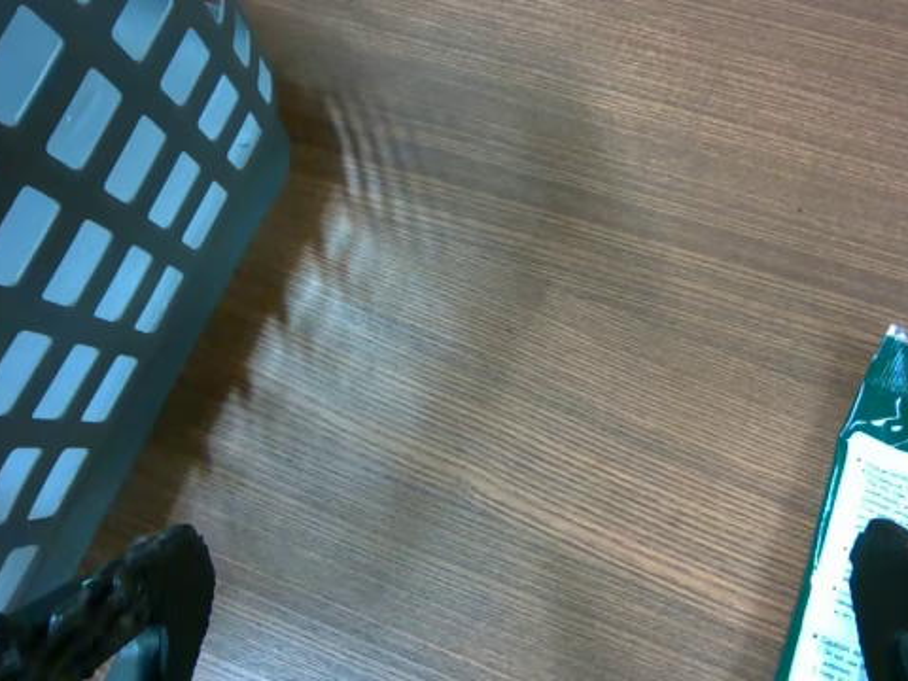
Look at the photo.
The remaining forward travel before the fingers are even with the grey basket @ 108,140 is 12 cm.
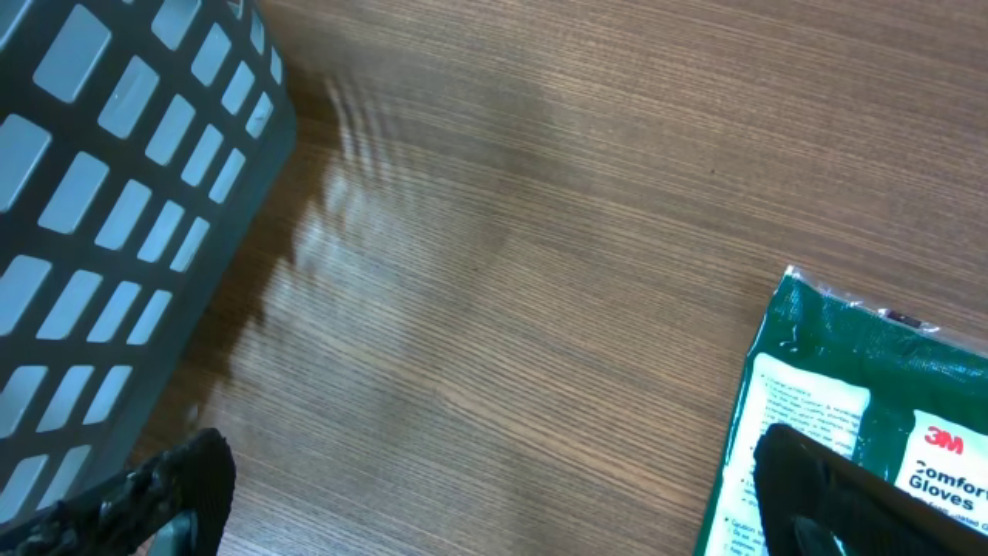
The remaining forward travel before the fingers are even with the packet @ 859,376 is 12 cm.
